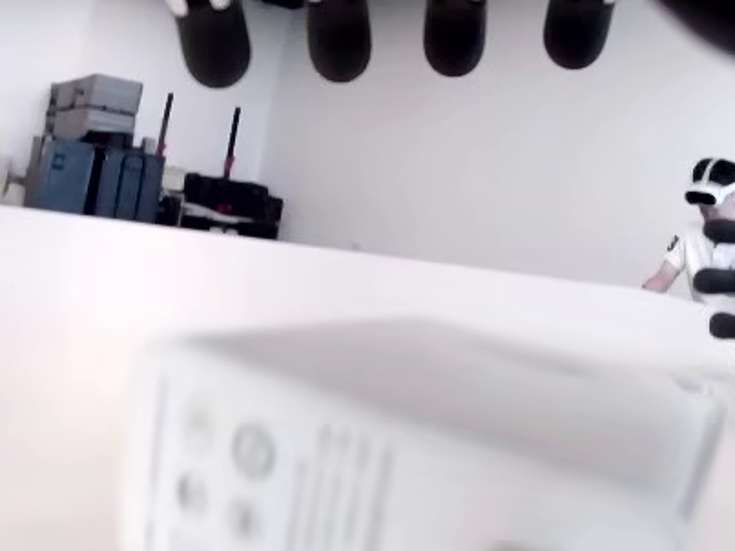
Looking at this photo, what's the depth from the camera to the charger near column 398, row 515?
About 5.7 cm from the camera.
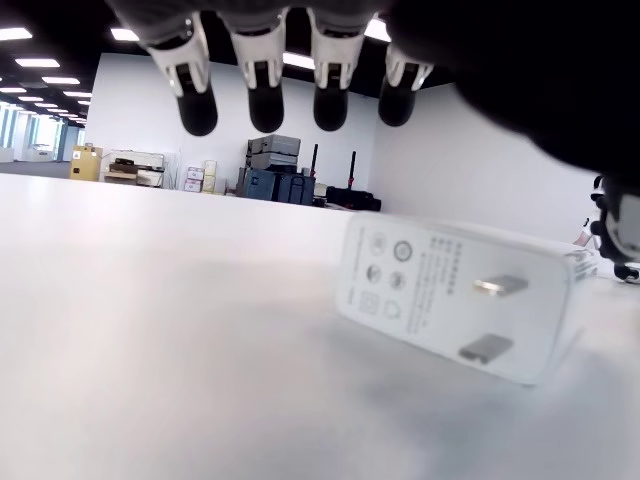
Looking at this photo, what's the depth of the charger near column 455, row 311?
About 7.8 cm from the camera.
